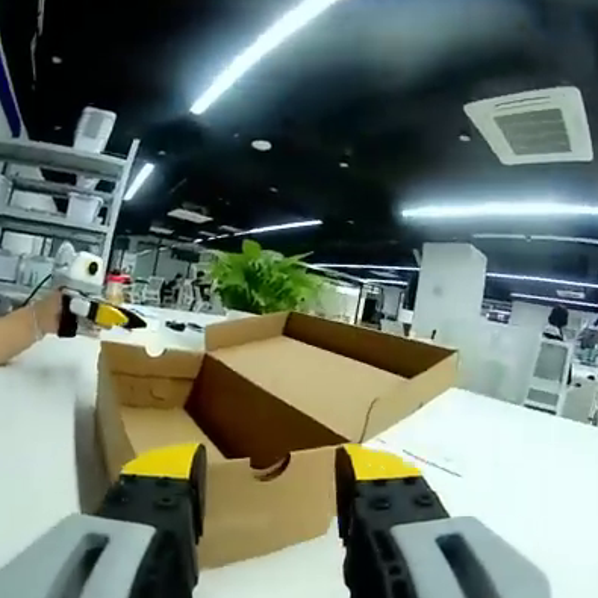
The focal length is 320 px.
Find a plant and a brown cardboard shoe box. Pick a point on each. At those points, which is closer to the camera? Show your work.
Plant: pixel (258, 282), depth ≈ 87.5 cm
Brown cardboard shoe box: pixel (285, 388), depth ≈ 33.1 cm
Compare the depths: 33.1 < 87.5
Answer: brown cardboard shoe box
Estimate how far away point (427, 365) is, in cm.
32.2
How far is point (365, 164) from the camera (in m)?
3.242
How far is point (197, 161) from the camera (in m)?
4.032
